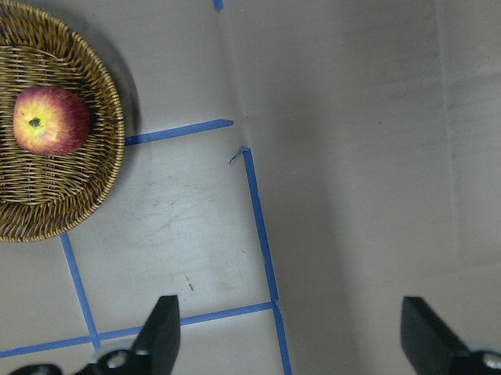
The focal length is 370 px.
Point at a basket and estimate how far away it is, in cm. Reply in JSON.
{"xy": [49, 193], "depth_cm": 41.9}
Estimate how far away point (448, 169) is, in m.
0.437
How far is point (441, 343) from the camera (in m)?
0.104
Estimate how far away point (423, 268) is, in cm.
46.2
